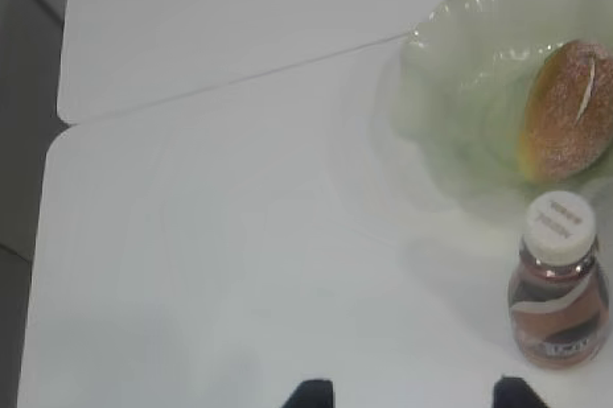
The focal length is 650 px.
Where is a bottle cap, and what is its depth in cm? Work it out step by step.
Position in the image: (560, 230)
Endpoints: (560, 192), (560, 266)
Span in the image = 266 - 192 = 74 px
Real span ≈ 3.4 cm
Depth = focal length * real span / span in the image = 650 * 3.4 / 74 = 29.9 cm
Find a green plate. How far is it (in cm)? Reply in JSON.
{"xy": [472, 58], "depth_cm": 52.4}
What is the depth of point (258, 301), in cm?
49.8
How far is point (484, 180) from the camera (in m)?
0.490
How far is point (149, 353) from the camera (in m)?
0.500
